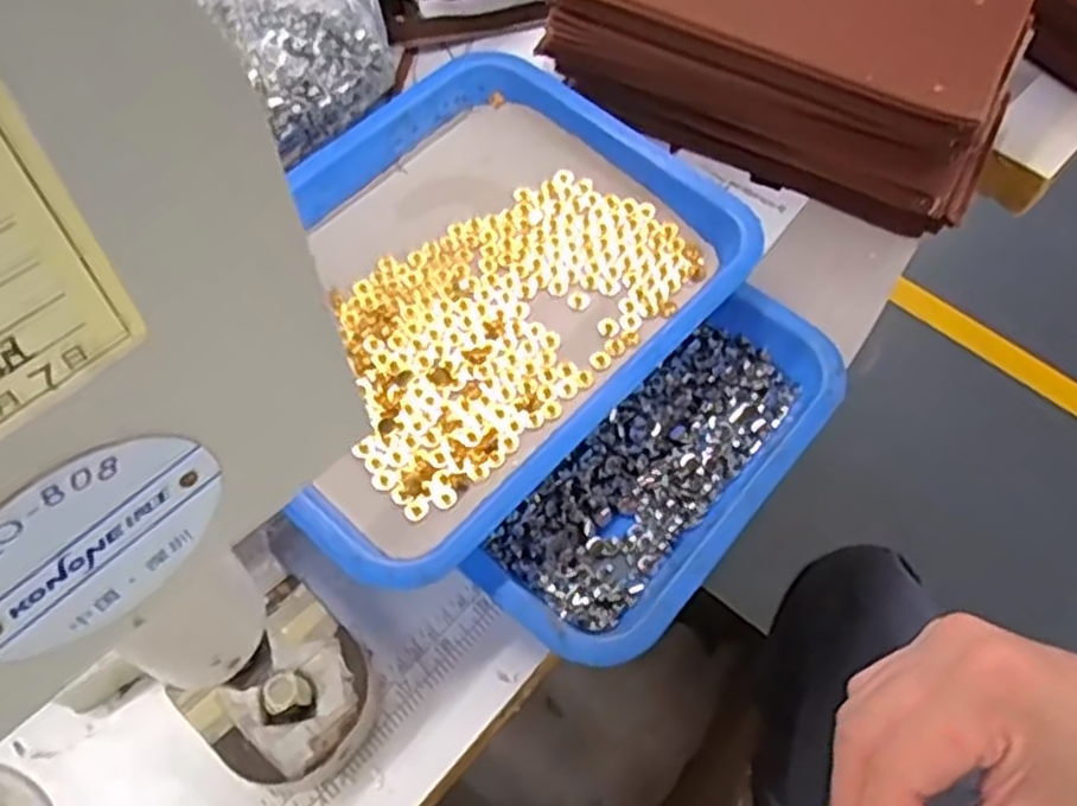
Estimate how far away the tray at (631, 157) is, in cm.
44.7
